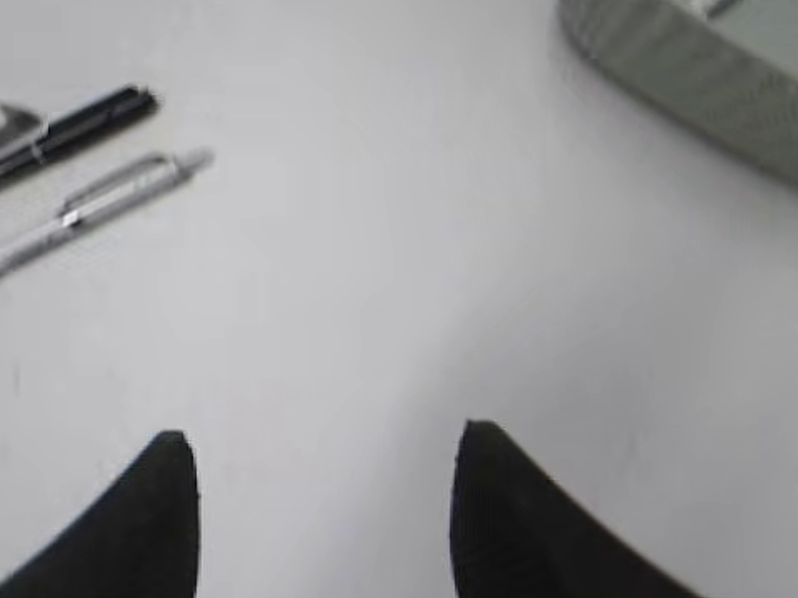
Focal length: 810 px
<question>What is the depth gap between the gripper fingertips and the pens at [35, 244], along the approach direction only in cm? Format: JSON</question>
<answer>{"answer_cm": 20.2}</answer>
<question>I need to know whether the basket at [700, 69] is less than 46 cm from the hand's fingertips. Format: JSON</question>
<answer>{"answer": true}</answer>
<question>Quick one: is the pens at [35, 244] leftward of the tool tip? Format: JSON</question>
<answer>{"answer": true}</answer>
